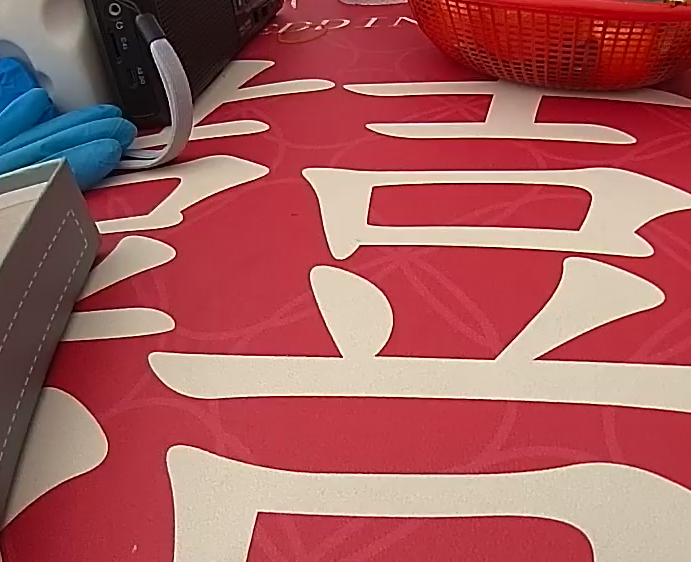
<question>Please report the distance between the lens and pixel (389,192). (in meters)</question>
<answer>0.198 meters.</answer>
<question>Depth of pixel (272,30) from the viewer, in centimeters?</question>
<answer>34.8 centimeters.</answer>
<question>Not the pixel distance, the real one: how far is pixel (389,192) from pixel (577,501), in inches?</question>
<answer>4.6 inches.</answer>
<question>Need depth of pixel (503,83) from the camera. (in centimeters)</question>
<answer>24.9 centimeters.</answer>
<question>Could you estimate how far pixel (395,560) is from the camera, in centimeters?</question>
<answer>11.0 centimeters.</answer>
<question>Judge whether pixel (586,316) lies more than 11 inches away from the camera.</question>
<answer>No.</answer>
